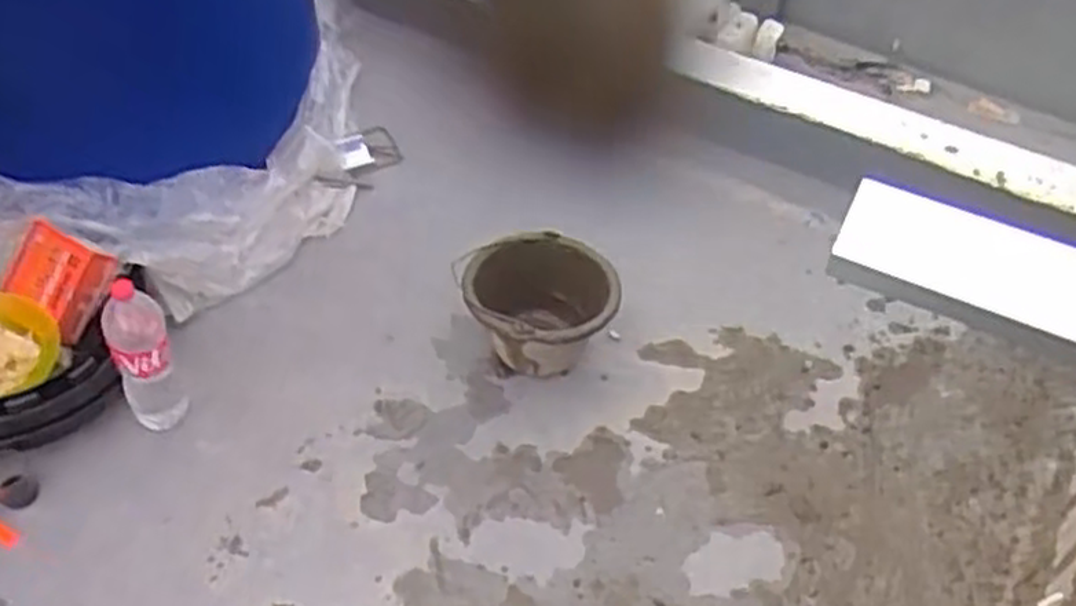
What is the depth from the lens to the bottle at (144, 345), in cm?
150.4
